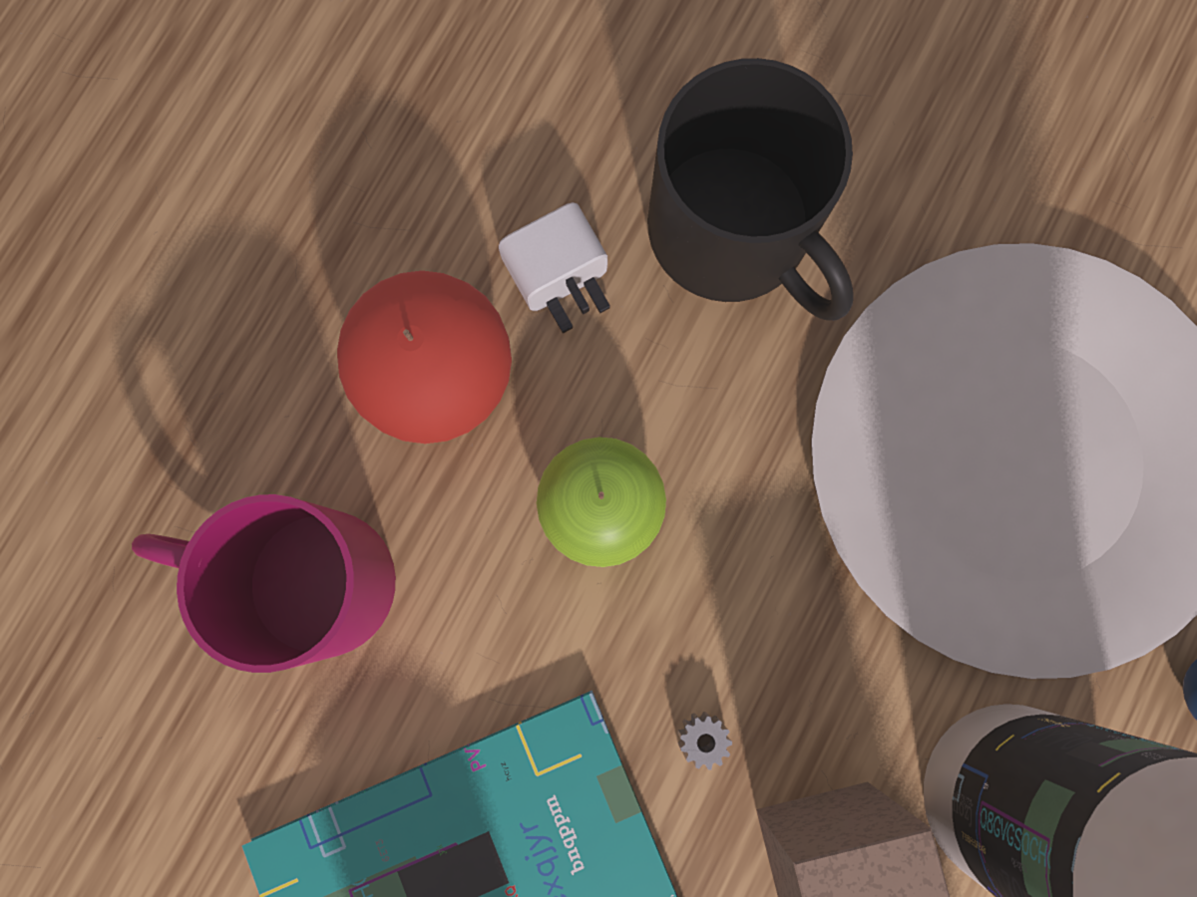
the mug at (751,181) depth value:
21 inches
the gear at (712,747) distance from lens:
19 inches
measured distance the surface at (639,24) to the surface at (169,354):
12 inches
the plate at (1017,459) depth:
20 inches
camera range to the surface at (898,156):
21 inches
the surface at (169,354) z distance from camera:
20 inches
the surface at (941,433) z distance from camera:
20 inches
